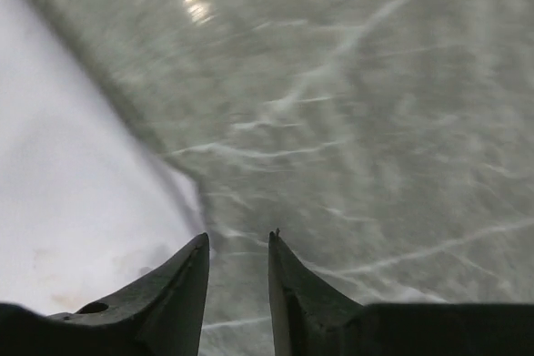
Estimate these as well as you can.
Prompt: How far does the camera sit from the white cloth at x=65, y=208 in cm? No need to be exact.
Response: 16 centimeters

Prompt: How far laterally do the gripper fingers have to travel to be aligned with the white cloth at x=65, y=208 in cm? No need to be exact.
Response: left by 8 centimeters

